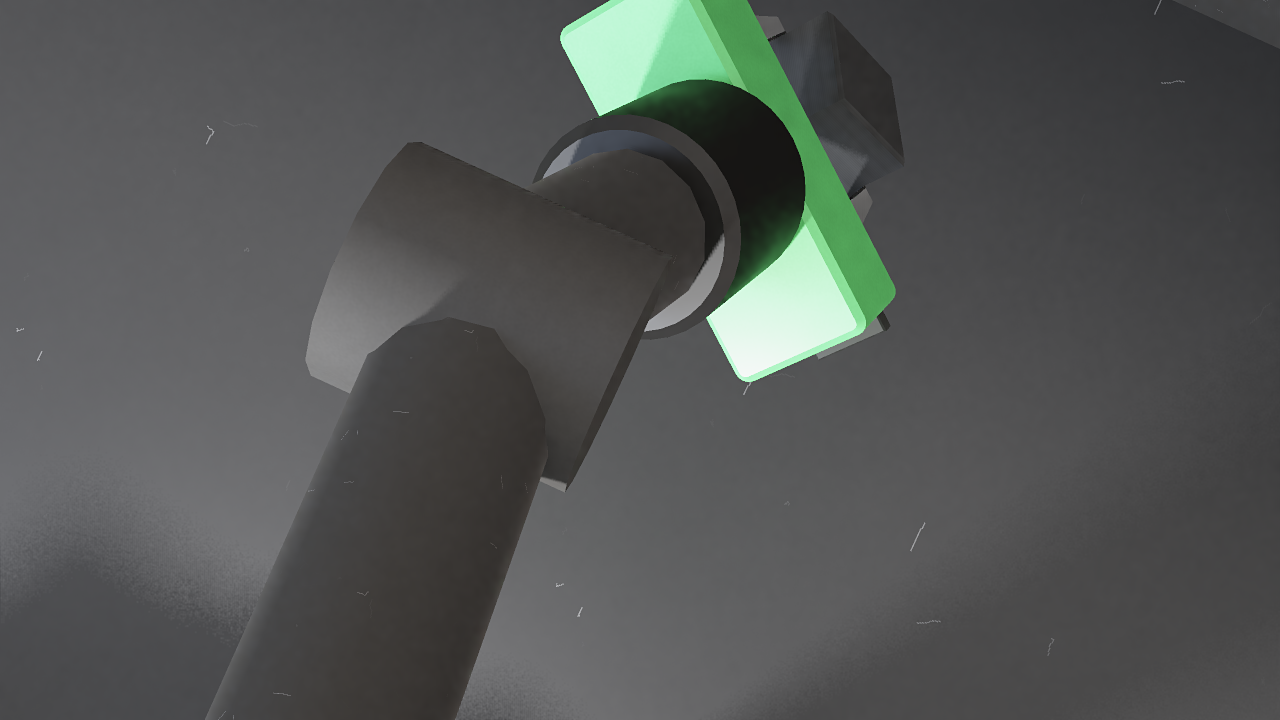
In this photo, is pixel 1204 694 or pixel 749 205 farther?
pixel 1204 694

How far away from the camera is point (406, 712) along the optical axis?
0.289 meters

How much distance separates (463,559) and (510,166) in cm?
51.1

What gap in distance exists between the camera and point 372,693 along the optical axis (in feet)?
0.939

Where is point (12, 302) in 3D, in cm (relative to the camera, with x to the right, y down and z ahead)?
(-28.4, -2.6, 79.6)

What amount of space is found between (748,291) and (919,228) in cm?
34.5

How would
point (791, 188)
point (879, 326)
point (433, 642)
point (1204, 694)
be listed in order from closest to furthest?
point (433, 642) → point (791, 188) → point (879, 326) → point (1204, 694)

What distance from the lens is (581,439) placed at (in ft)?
1.087

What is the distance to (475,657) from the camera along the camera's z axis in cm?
31.1

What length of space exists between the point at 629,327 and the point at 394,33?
1.673ft

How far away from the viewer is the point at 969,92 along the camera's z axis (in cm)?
80.3

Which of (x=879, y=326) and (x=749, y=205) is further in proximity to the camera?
(x=879, y=326)

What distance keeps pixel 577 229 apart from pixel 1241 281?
21.10 inches

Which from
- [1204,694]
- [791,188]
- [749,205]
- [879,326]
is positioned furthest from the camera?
[1204,694]

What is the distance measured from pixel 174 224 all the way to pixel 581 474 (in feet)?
0.712

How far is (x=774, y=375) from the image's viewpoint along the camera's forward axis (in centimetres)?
79.3

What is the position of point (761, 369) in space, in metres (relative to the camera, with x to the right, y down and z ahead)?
(0.033, 0.003, 0.475)

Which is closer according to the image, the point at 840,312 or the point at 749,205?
the point at 749,205

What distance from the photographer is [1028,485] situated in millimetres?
789

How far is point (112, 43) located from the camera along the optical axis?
806 millimetres

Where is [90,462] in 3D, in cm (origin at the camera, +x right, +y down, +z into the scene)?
(-24.7, 4.6, 79.1)

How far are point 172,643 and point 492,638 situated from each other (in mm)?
143

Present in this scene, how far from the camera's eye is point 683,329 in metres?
0.420
